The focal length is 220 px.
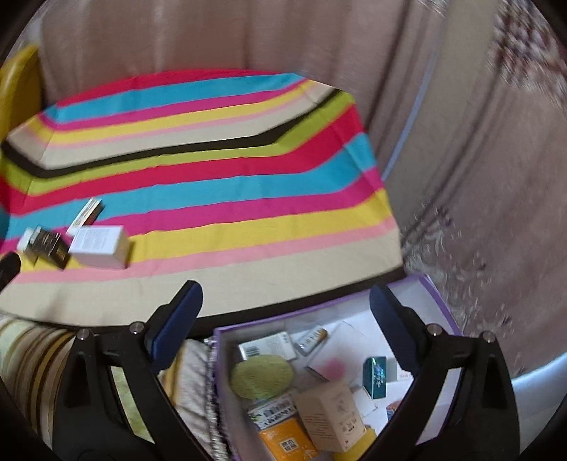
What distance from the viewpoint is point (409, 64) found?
379mm

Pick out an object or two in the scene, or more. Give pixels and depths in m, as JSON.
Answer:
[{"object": "purple-rimmed box", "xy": [439, 301], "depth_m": 0.244}]

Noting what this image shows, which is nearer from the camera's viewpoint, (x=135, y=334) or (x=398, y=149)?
(x=135, y=334)

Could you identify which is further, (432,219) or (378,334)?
(432,219)

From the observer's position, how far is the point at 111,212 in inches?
10.36

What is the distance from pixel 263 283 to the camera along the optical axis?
0.24 m

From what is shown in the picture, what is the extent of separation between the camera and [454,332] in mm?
215

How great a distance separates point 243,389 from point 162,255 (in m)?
0.20

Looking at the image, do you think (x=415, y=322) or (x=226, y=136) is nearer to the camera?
(x=415, y=322)

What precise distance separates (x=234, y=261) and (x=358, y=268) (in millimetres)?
160

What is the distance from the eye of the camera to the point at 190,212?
29.3 centimetres

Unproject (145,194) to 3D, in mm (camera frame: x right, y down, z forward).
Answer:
(-232, -43, 302)

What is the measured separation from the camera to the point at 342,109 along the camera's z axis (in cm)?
37.3

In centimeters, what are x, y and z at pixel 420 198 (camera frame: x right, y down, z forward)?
(60.9, -10.1, 85.3)

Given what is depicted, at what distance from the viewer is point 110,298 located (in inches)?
7.07

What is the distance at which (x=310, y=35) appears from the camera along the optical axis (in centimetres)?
42.5

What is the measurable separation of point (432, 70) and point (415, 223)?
0.71 m

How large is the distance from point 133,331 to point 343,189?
367 millimetres
